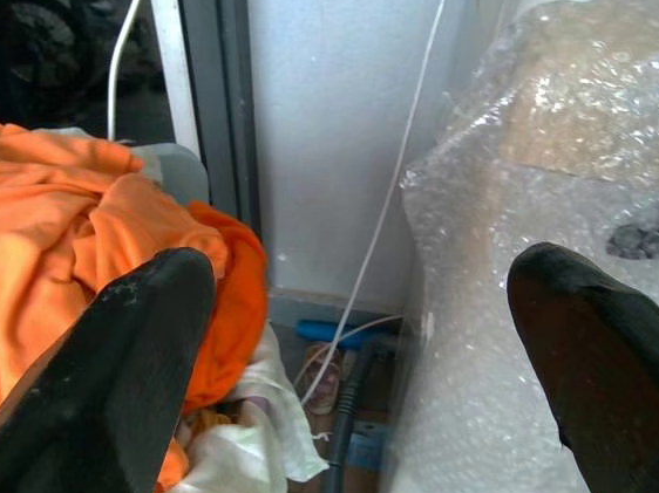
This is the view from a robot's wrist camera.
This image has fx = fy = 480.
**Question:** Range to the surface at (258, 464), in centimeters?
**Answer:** 28 centimeters.

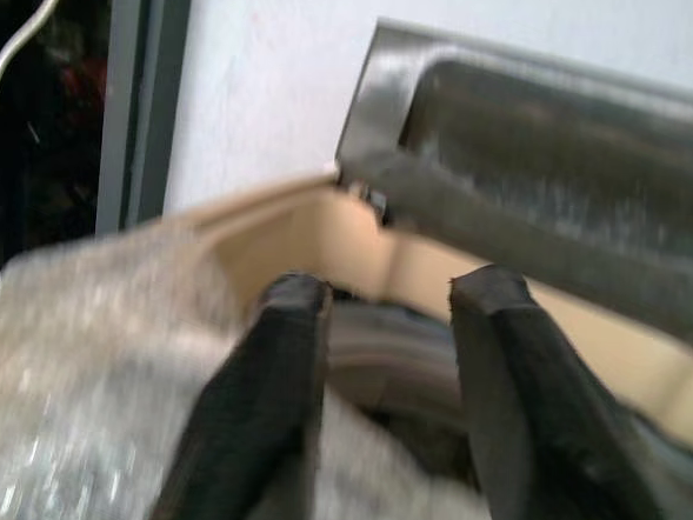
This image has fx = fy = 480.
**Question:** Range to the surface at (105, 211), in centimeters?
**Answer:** 76 centimeters.

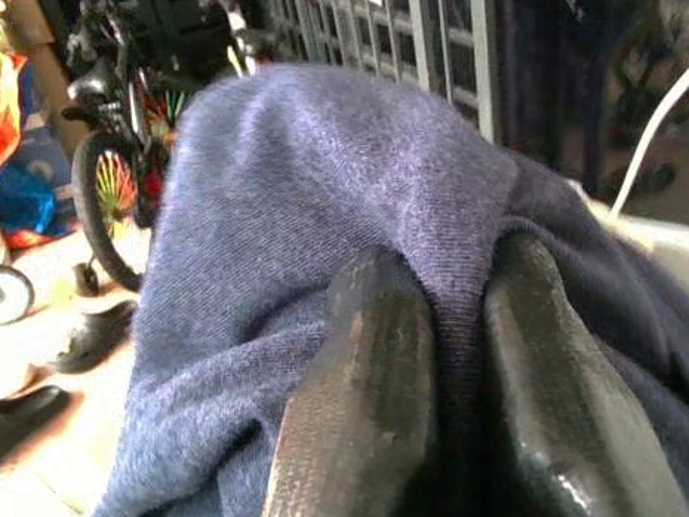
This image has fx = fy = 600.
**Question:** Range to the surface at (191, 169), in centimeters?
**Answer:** 11 centimeters.

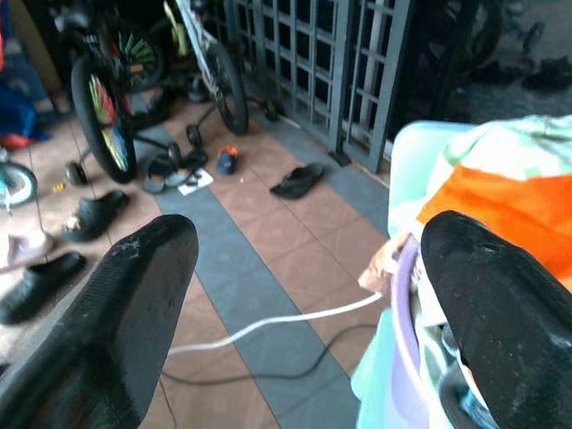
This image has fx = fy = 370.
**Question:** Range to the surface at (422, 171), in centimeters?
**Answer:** 44 centimeters.

